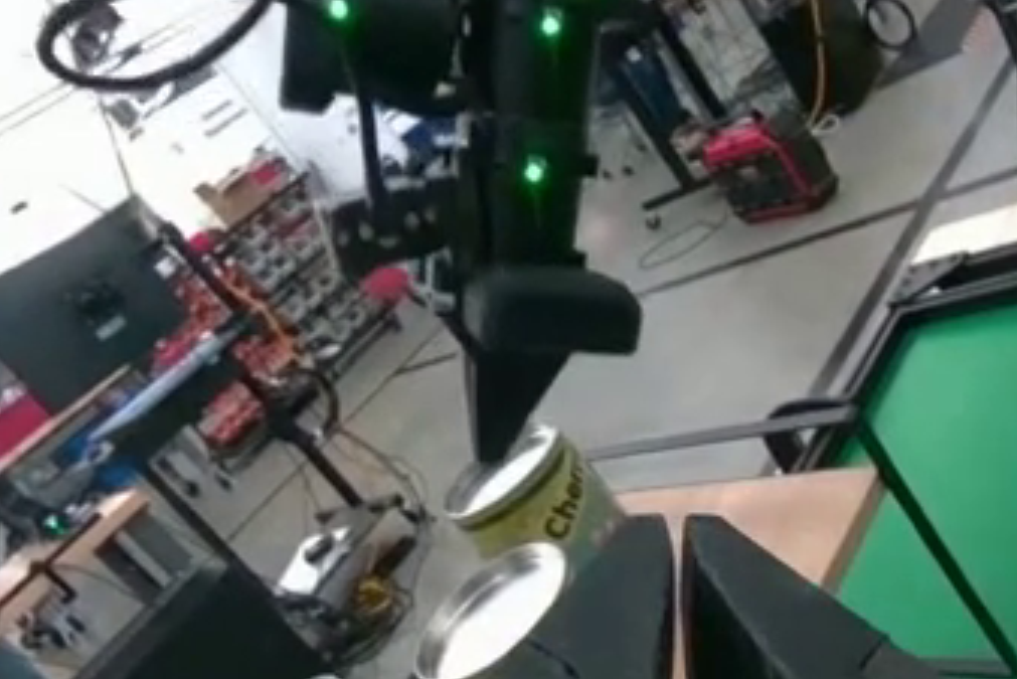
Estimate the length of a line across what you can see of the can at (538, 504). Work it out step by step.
Actual size ≈ 6.3 cm
Edge pixels: (485, 558), (584, 460)
Apparent size = √((584 − 485)² + (558 − 460)²) = 139 px
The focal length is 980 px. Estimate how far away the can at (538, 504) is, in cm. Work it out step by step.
Depth = focal length × actual size / apparent size = 980 × 6.3 / 139 = 44.4 cm
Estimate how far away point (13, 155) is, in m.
4.561
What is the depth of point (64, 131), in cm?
475.0
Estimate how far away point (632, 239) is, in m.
5.005
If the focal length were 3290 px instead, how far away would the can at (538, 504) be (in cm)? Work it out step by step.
Depth = focal length × actual size / apparent size = 3290 × 6.3 / 139 = 149.1 cm
